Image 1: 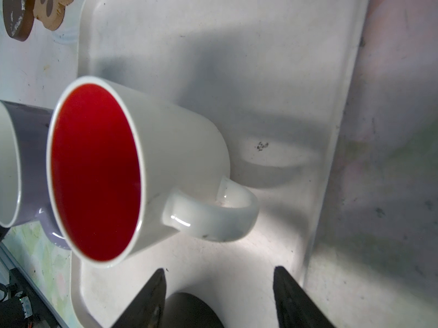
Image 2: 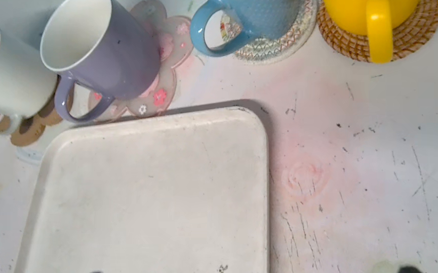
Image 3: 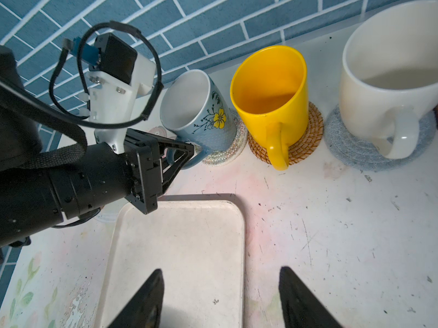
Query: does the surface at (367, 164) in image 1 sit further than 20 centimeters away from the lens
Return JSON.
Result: {"value": false}
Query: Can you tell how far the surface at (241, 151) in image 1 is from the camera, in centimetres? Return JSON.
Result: {"value_cm": 13.6}
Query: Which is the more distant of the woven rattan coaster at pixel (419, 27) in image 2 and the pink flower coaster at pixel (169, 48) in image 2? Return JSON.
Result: {"value": "pink flower coaster"}
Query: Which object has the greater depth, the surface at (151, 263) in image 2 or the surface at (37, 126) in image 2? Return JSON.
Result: {"value": "surface at (37, 126) in image 2"}
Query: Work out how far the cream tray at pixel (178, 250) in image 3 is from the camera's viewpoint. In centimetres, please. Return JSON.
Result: {"value_cm": 29.8}
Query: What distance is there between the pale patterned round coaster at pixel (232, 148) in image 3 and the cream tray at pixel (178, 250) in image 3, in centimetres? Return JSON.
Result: {"value_cm": 17.9}
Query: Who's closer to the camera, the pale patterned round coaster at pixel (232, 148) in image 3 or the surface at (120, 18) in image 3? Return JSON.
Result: {"value": "pale patterned round coaster at pixel (232, 148) in image 3"}
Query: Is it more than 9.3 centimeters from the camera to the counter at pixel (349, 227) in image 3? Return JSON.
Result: {"value": true}
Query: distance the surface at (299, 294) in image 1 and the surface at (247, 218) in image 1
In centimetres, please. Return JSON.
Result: {"value_cm": 3.4}
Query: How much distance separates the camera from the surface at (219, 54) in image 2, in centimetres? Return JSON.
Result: {"value_cm": 28.9}
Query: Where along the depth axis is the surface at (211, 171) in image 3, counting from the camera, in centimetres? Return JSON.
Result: {"value_cm": 32.2}
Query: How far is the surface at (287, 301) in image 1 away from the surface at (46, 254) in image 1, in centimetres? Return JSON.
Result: {"value_cm": 42.5}
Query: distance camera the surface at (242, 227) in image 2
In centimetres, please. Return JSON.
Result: {"value_cm": 29.8}
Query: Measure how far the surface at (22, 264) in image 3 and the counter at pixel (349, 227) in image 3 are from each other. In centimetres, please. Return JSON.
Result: {"value_cm": 78.1}
